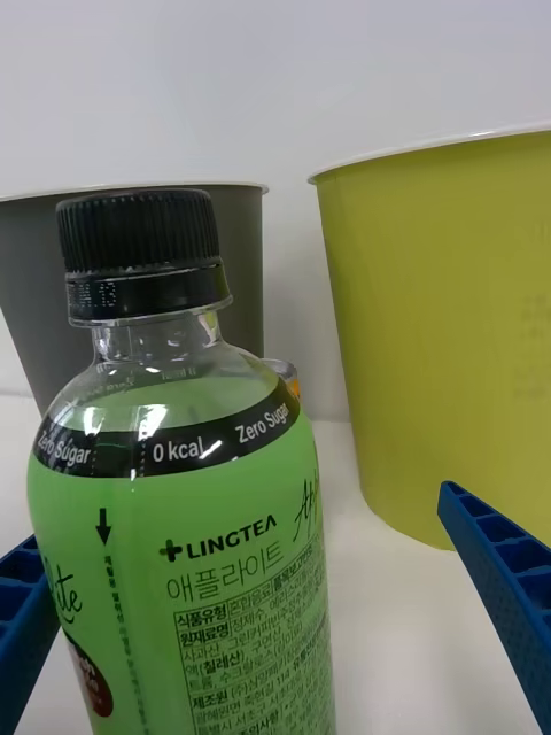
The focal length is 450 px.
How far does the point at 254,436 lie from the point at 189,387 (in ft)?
0.05

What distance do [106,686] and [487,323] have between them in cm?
20.8

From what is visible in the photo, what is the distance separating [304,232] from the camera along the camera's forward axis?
17.13 inches

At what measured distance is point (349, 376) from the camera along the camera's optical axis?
0.30m

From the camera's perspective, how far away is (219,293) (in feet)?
0.29

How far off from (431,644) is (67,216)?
0.793 feet

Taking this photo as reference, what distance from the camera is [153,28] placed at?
404 millimetres

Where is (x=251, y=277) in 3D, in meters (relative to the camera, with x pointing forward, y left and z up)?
(0.303, 0.015, 0.061)

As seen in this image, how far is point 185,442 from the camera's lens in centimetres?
7.7

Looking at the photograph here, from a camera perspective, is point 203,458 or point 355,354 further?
point 355,354

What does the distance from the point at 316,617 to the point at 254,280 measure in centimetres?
23.9

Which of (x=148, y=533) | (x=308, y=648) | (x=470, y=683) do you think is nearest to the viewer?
(x=148, y=533)

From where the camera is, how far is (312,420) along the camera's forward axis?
0.50 m

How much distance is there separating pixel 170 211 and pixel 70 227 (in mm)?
18

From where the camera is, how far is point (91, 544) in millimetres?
76

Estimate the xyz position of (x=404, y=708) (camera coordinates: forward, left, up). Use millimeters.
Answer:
(191, -56, -145)

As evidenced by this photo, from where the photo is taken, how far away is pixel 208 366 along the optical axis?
87 mm

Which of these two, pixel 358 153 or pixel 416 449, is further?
pixel 358 153

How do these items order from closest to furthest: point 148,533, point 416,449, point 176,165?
point 148,533 < point 416,449 < point 176,165

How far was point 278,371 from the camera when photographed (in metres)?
0.23

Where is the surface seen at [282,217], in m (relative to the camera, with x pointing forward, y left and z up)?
(0.437, -0.009, 0.147)

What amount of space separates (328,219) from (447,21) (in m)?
0.22

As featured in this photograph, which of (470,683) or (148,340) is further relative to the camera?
(470,683)
